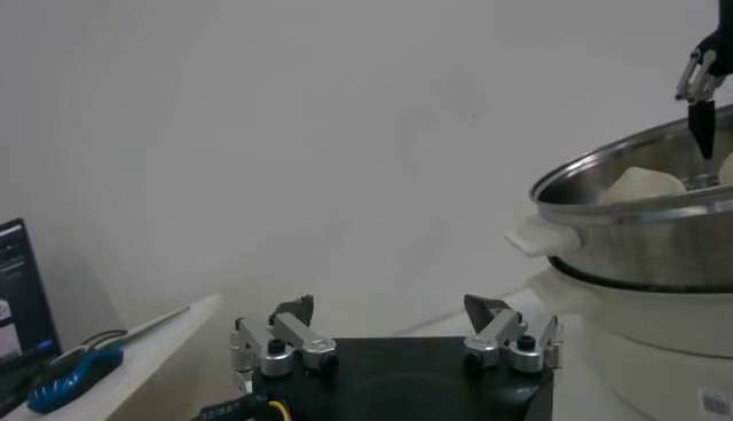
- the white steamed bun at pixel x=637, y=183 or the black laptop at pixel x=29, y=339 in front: the white steamed bun
